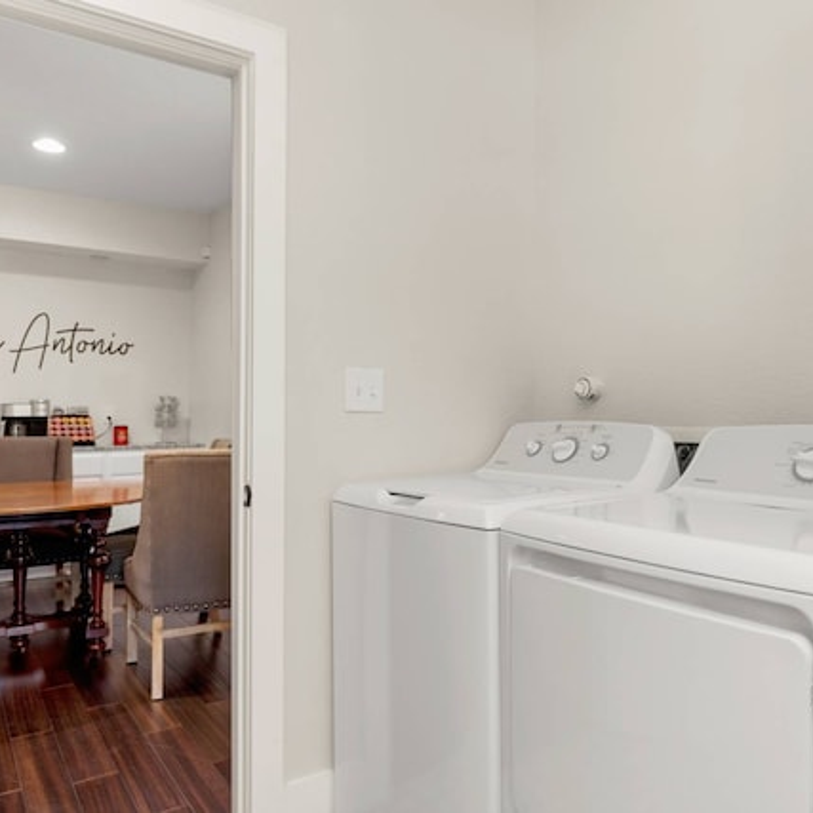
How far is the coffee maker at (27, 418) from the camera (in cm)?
479.3
